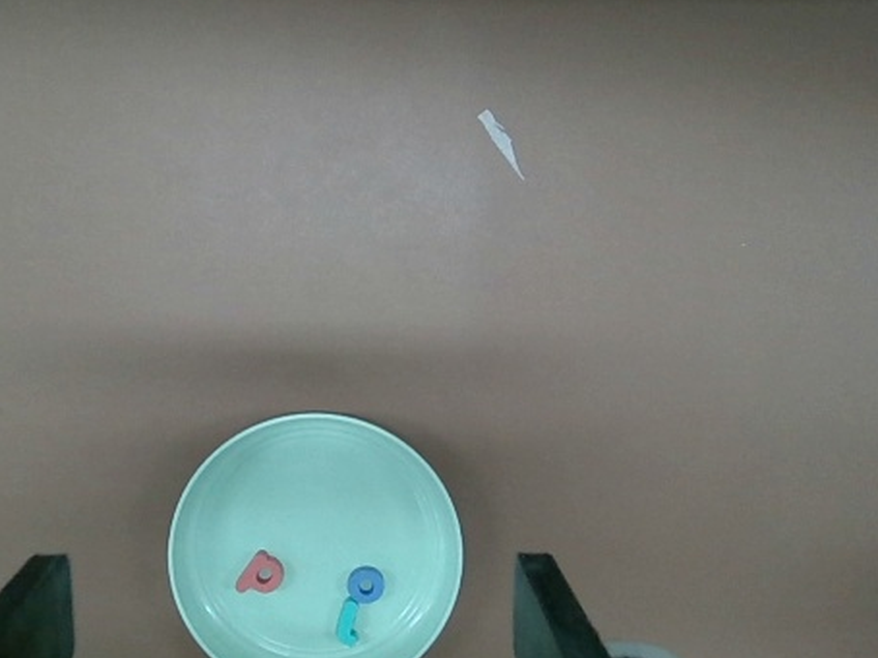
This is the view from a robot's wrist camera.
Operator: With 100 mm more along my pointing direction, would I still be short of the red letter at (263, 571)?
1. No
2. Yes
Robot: 2. Yes
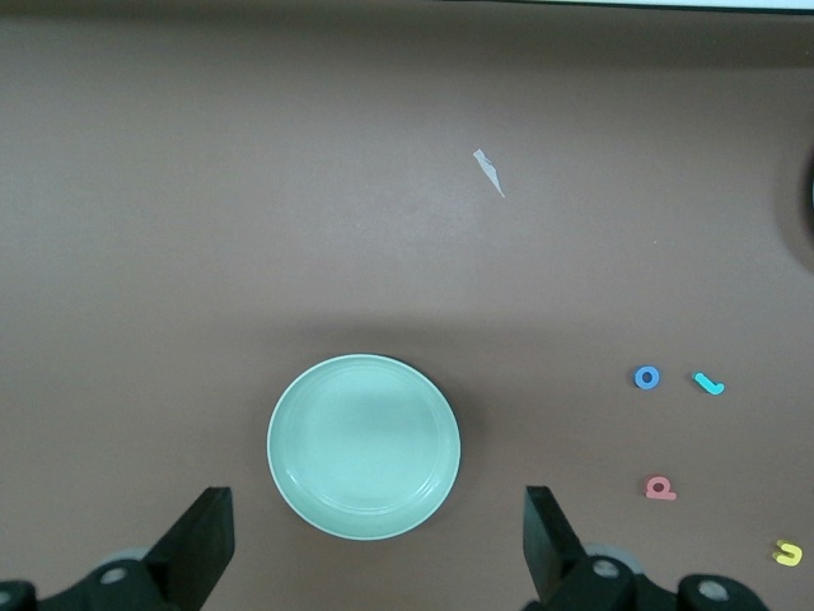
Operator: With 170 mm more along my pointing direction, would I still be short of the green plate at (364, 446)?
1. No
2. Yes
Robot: 2. Yes
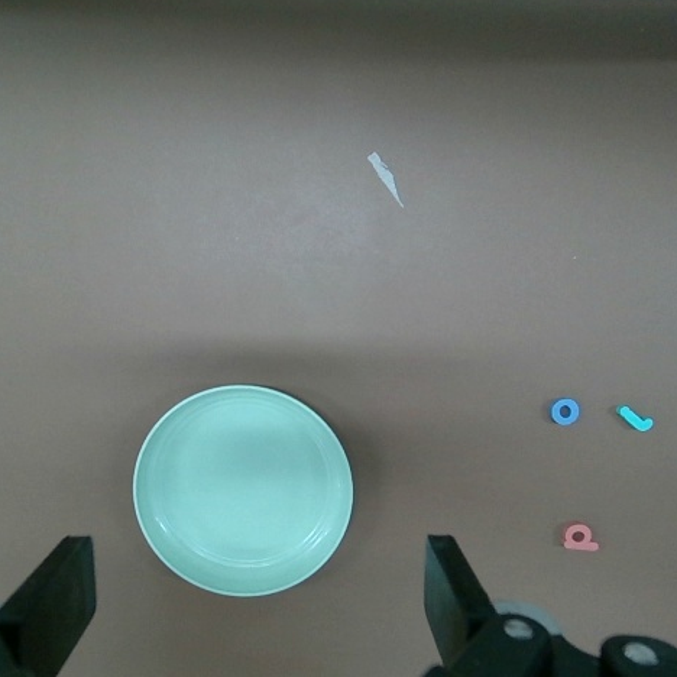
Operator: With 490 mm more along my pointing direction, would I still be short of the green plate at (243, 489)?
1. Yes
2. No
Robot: 2. No
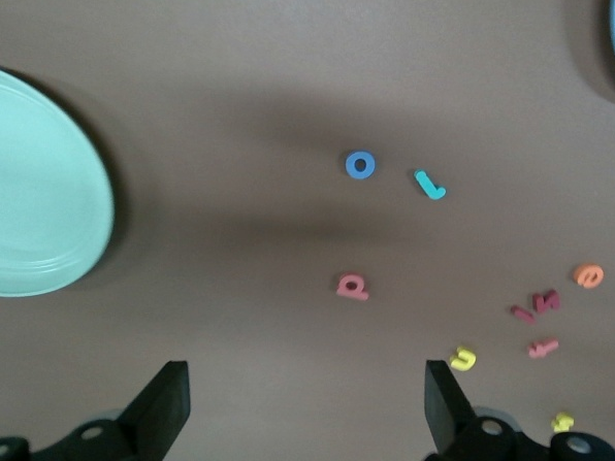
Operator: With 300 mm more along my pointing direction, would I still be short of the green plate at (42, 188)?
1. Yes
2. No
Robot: 2. No
